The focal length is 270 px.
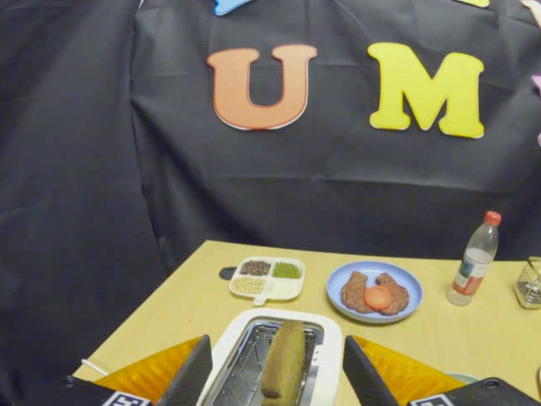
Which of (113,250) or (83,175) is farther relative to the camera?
(113,250)

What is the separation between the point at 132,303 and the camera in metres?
0.78

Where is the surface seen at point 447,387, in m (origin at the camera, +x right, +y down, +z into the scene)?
(0.069, 0.081, 0.063)

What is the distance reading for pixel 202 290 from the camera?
570 mm

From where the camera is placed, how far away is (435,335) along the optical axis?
0.38m

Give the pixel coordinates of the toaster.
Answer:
(267, 399)

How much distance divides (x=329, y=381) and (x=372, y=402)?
13.1 centimetres

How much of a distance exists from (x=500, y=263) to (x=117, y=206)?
118.9 centimetres

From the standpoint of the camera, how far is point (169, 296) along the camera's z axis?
54.3 centimetres

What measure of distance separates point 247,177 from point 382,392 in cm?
77.6

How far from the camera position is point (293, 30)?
2.219 feet

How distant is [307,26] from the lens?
0.66 m

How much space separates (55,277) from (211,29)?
0.97 meters

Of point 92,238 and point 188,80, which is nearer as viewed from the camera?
point 92,238

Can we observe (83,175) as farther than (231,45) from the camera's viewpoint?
No

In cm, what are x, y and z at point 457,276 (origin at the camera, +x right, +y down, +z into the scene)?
(39.9, 17.2, 45.8)

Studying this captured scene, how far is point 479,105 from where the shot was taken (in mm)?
589

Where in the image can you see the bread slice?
[284,370]

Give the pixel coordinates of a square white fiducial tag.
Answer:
(125,404)

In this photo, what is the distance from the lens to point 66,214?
58.2cm
